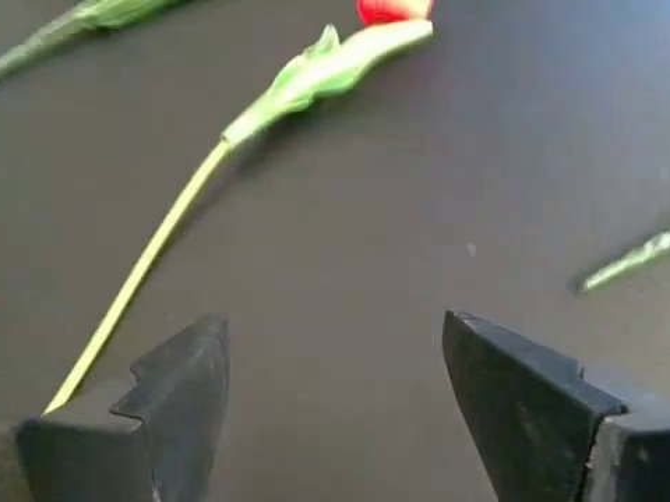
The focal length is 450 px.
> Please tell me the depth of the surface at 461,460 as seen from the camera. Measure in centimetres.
Estimated at 14.5cm.
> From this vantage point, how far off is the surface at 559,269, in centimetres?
The surface at 559,269 sits about 17.5cm away.
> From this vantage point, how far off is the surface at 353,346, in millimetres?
164mm.
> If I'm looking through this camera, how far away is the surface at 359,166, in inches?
About 7.9in.
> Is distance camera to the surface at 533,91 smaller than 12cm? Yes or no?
No.
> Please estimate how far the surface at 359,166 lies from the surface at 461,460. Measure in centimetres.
My estimate is 12.1cm.
